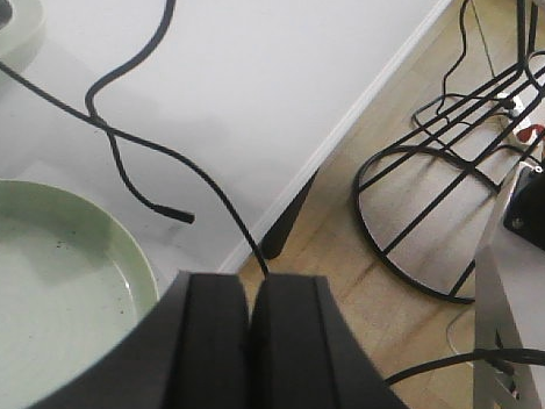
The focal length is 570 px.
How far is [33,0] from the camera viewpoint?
0.396 meters

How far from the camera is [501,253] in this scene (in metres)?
0.459

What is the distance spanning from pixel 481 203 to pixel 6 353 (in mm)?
1489

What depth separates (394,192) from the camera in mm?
1544

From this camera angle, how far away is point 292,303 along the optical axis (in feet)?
0.323

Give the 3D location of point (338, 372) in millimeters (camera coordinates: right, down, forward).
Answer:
(9, 24, 82)

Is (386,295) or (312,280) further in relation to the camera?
(386,295)

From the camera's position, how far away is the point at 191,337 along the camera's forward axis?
0.296ft

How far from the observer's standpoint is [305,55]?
0.535 meters

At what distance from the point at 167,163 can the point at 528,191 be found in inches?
11.44

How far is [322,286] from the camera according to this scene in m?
0.105

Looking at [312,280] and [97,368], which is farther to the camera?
[312,280]

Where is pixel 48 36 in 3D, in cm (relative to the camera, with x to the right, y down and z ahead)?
(-18.5, -13.8, 46.2)

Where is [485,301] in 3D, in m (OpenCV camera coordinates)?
(0.171, 0.078, 0.471)

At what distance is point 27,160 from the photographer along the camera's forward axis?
0.391m

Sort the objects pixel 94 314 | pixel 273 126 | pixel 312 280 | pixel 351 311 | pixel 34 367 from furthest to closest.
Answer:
pixel 351 311 > pixel 273 126 > pixel 94 314 > pixel 34 367 > pixel 312 280

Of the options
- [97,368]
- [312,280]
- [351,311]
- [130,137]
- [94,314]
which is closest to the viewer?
[97,368]

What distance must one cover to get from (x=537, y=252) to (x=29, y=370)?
15.00 inches

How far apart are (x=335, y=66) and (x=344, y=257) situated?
2.942ft

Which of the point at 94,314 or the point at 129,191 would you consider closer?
the point at 94,314

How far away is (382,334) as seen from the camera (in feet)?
4.250

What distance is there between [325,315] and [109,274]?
28.1 centimetres

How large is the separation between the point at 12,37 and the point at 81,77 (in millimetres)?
79
